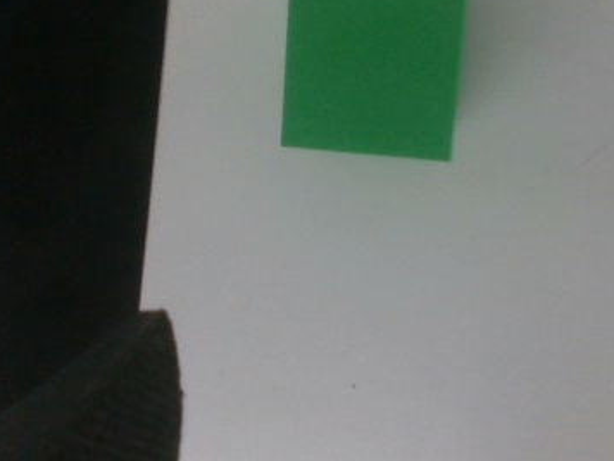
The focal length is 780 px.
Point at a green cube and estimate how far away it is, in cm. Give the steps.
Position in the image: (375, 30)
Edges: (287, 59), (457, 74)
Size in pixels = sqrt((457 - 287)^2 + (74 - 59)^2) = 171 px
Real size: about 4.5 cm
Distance = focal length * real size / size in pixels = 780 * 4.5 / 171 = 20.5 cm
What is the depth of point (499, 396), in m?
0.282
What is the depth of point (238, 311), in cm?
27.8
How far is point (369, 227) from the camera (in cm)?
27.2
